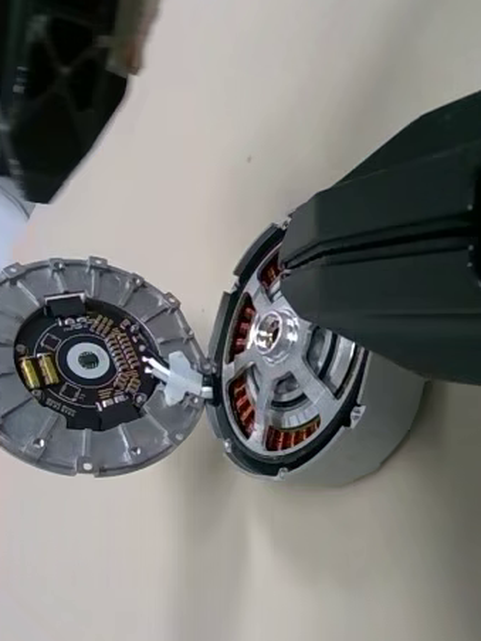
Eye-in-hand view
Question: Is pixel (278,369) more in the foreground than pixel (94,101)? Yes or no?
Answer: No

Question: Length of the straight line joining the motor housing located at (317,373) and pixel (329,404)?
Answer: About 12 millimetres

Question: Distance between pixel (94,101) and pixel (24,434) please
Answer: About 108 millimetres

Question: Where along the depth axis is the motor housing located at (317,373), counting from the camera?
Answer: About 171 millimetres

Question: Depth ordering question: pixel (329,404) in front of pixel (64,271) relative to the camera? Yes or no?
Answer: Yes

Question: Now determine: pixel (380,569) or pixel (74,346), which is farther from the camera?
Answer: Pixel (74,346)

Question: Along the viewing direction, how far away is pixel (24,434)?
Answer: About 177 millimetres

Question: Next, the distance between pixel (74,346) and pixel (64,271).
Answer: About 33 millimetres

